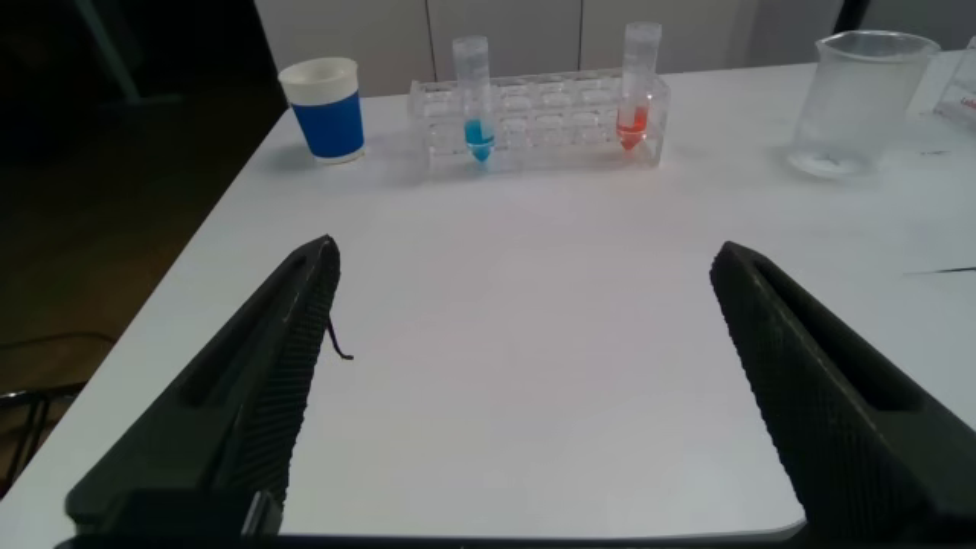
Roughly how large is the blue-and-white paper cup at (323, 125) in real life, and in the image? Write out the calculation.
Physical size ≈ 10.6 cm
Endpoints: (316, 60), (327, 162)
Size in the image = √((327 - 316)² + (162 - 60)²) = 103 px
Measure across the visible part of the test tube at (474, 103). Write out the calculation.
Physical size ≈ 11.1 cm
Endpoints: (469, 36), (480, 161)
Size in the image = √((480 - 469)² + (161 - 36)²) = 125 px
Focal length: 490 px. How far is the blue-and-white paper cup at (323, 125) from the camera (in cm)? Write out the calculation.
Distance = focal length · physical size / size in the image = 490 · 10.6 / 103 = 50.4 cm
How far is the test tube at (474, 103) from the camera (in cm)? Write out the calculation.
Distance = focal length · physical size / size in the image = 490 · 11.1 / 125 = 43.5 cm
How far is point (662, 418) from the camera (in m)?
0.273
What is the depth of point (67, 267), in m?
1.757
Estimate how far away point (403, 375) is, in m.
0.309
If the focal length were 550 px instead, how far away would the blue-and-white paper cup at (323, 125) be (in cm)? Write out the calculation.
Distance = focal length · physical size / size in the image = 550 · 10.6 / 103 = 56.6 cm
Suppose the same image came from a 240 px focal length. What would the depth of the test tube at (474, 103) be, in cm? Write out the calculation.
Distance = focal length · physical size / size in the image = 240 · 11.1 / 125 = 21.3 cm
